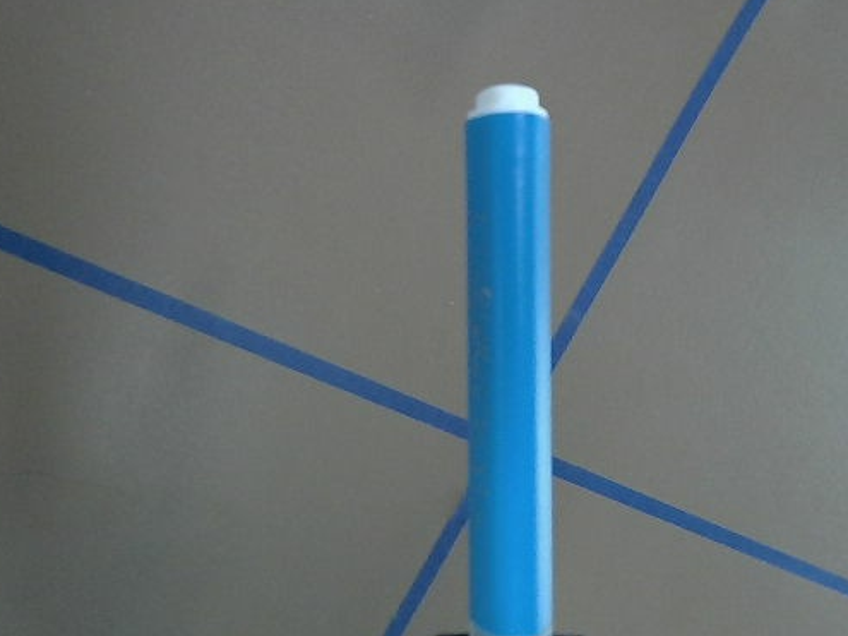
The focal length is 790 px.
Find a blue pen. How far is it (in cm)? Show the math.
Location: (506, 124)
Edges: (470, 375), (548, 374)
Size in pixels = sqrt((548 - 470)**2 + (375 - 374)**2) = 78 px
Real size ~ 1.3 cm
Distance from the camera = focal length * real size / size in pixels = 790 * 1.3 / 78 = 13.2 cm
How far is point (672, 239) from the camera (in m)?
0.414
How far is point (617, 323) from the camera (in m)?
0.417
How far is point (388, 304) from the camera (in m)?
0.380
